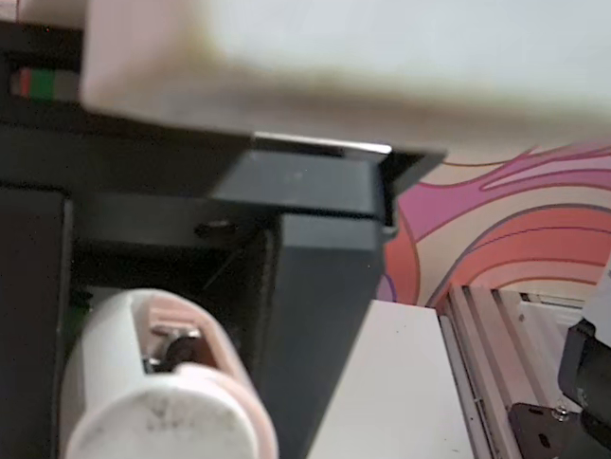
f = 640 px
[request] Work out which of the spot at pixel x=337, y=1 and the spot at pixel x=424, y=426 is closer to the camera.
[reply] The spot at pixel x=337, y=1.
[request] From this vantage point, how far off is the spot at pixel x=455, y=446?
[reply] 555 millimeters.
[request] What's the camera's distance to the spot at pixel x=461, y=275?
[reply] 796 millimeters.
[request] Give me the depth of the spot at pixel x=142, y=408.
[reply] 91 millimeters.
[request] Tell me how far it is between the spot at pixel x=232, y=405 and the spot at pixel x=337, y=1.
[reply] 63 millimeters.
